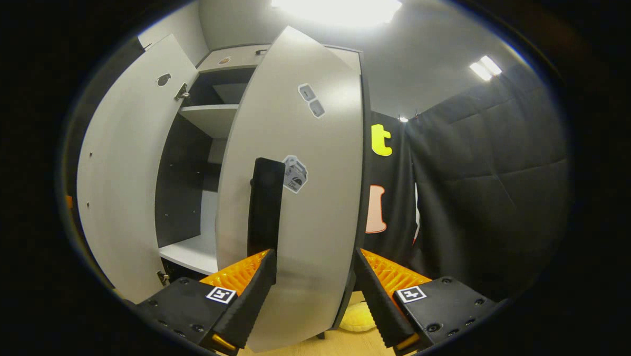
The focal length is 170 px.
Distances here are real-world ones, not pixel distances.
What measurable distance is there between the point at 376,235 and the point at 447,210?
43.5 cm

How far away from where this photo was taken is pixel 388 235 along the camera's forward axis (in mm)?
858

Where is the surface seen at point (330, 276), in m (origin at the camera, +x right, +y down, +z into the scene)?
(0.031, 0.219, 0.278)

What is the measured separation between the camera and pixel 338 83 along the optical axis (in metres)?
0.328

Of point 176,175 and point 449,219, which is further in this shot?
point 449,219

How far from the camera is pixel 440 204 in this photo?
72.2 cm

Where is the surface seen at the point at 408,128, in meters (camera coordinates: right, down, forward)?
(0.700, -0.425, 1.073)

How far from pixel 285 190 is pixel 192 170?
42.8 centimetres

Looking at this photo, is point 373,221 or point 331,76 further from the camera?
point 373,221

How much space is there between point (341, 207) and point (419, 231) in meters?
0.878

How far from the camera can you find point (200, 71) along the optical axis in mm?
340

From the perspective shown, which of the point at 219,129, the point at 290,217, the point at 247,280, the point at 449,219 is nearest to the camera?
the point at 247,280

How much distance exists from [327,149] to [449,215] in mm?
806

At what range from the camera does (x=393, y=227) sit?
87.3 centimetres

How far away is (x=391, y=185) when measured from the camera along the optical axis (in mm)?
960

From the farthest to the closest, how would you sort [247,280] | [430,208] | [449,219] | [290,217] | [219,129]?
[430,208] > [449,219] > [219,129] > [290,217] > [247,280]

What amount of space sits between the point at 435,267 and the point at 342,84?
1010 millimetres

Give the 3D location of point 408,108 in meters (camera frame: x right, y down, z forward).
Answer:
(0.806, -0.690, 1.185)

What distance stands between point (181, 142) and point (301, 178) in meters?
0.417

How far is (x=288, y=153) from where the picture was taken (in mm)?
266

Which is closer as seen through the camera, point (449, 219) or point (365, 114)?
point (365, 114)

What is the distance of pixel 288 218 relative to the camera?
0.846ft

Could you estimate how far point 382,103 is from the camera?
3.755ft
